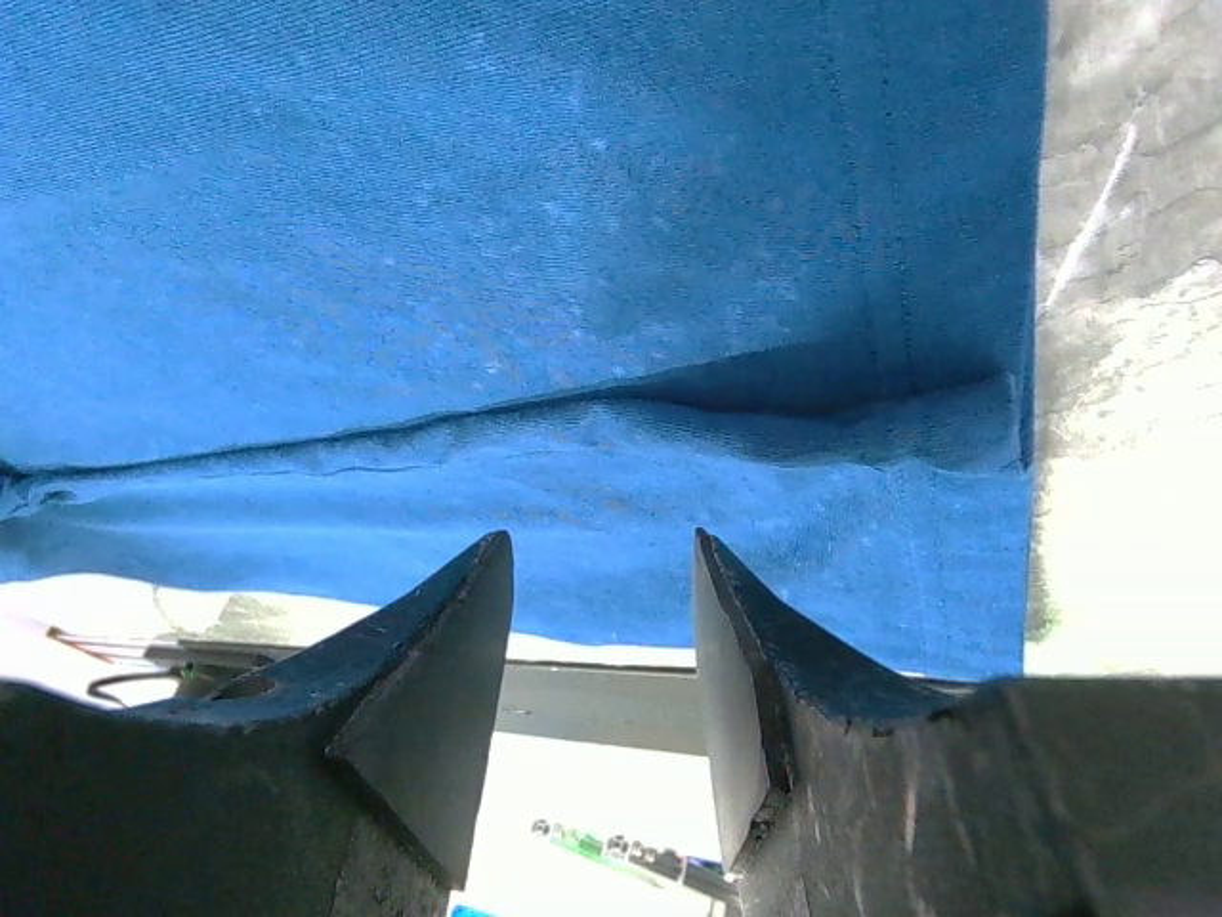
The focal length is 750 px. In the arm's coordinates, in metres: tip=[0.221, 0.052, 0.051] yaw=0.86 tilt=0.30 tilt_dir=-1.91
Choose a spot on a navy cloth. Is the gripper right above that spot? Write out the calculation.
Navy cloth: pixel (379, 281)
Going straight down, the gripper lands at: (644, 420)
Error right in the picture ≈ -0.063 m
Error up in the picture ≈ 0.020 m
Picture right, in the arm's axes = (cos(yaw), sin(yaw)) = (cos(0.86), sin(0.86)) = (0.652, 0.758)
Picture up, in the arm's axes = (-sin(yaw), cos(yaw)) = (-0.758, 0.652)
Move = error right × picture right + error up × picture up = -0.063 × (0.652, 0.758) + 0.020 × (-0.758, 0.652) = (-0.056, -0.035) m
New position = tip + move = (0.221, 0.052) + (-0.056, -0.035) = (0.165, 0.017) m
Length of the move = √((-0.056)² + (-0.035)²) = 0.066 m
Lined up (within 0.02 m)? 0.066 ≥ 0.02, so no
